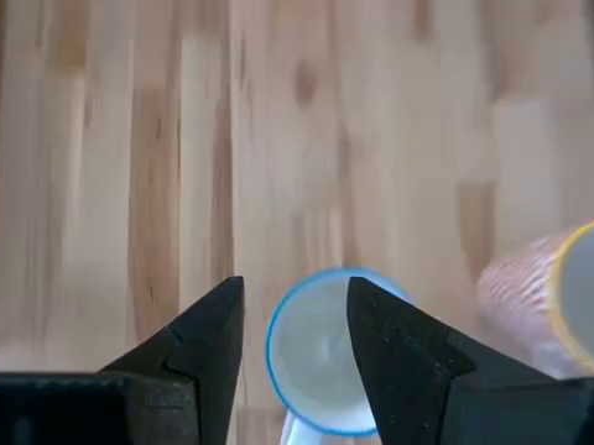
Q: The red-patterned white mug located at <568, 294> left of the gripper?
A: no
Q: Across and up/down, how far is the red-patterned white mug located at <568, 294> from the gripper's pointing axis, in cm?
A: 15.1 to the right, 5.1 down
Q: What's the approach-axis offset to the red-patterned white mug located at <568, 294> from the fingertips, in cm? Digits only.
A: 9.0
